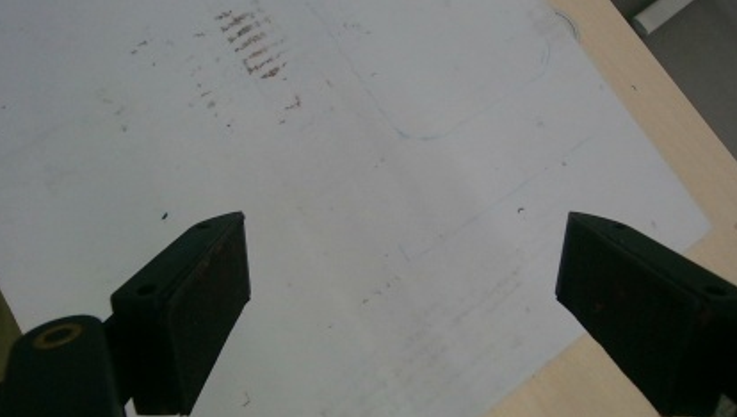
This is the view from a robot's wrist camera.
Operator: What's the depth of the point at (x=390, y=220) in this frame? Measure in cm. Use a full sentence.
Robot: The z-distance from the camera to the point at (x=390, y=220) is 30.4 cm.
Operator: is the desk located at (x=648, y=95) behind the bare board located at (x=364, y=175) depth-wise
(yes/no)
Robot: yes
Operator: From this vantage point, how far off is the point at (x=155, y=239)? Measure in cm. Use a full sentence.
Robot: The camera is separated from the point at (x=155, y=239) by 27.8 cm.
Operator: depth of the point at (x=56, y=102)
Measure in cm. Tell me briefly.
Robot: The depth of the point at (x=56, y=102) is 28.9 cm.
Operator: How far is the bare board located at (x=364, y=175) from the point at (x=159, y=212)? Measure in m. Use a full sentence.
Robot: The real-world distance between the bare board located at (x=364, y=175) and the point at (x=159, y=212) is approximately 0.155 m.
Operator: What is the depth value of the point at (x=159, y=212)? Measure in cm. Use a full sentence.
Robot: Measured from the camera, the point at (x=159, y=212) is 28.2 cm away.
